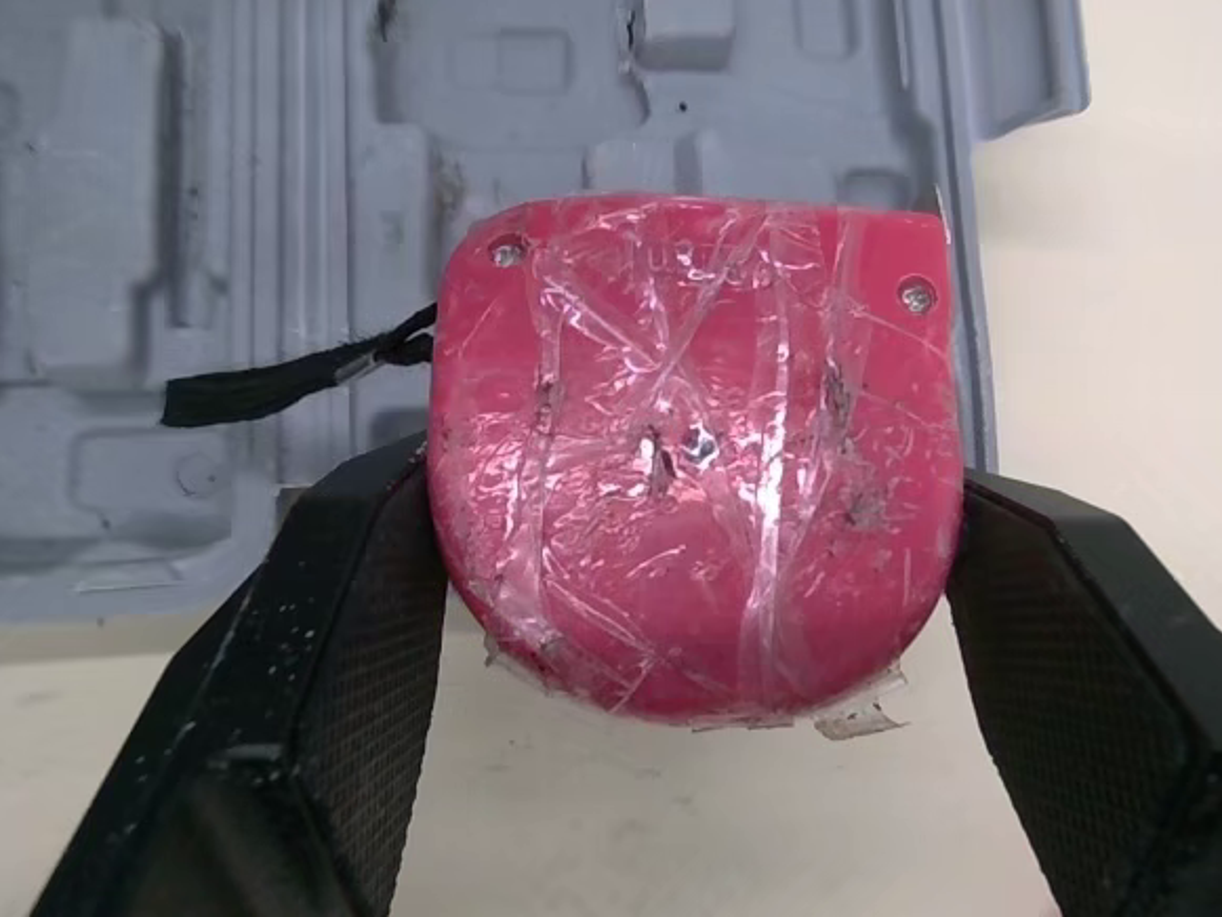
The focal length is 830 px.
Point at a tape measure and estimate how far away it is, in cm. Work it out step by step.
Position in the image: (688, 478)
Edges: (430, 443), (959, 477)
Size in the image = sqrt((959 - 430)**2 + (477 - 443)**2) = 530 px
True size ~ 5.5 cm
Depth = focal length * true size / size in the image = 830 * 5.5 / 530 = 8.6 cm
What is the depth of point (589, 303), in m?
0.09
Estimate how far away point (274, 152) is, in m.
0.14
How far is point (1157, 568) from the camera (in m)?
0.07
